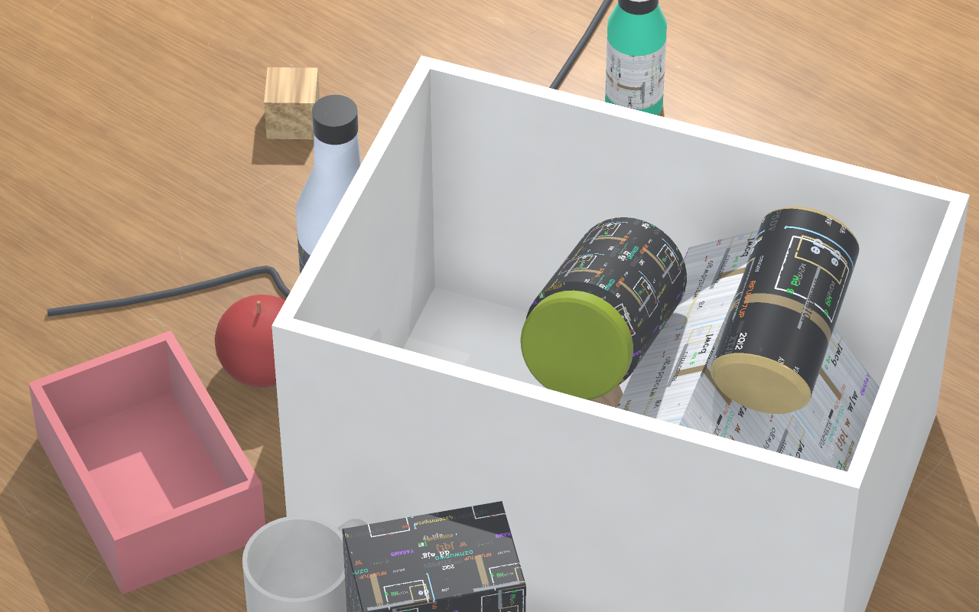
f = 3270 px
Depth of the cube seen at 291,102 from the viewer?
8.0 feet
Along the viewing direction, how far away is the bin seen at 147,461?
7.4 feet
Estimate, in the real 3D scene, the distance from the jar seen at 603,308 to the can seen at 785,310.
0.4 feet
Checking: how far is point 299,252 from my camera right now?
7.4 feet
Hey, which is nearer the camera, point 24,8 or the jar seen at 603,308?
The jar seen at 603,308
At what distance from the camera does the can seen at 785,310 appear?
6.8 feet
Give an estimate of the distance between the cube seen at 291,102 and the bin seen at 147,461.
1.1 feet
Tell me the distance from the viewpoint to point 265,269.
7.8 feet
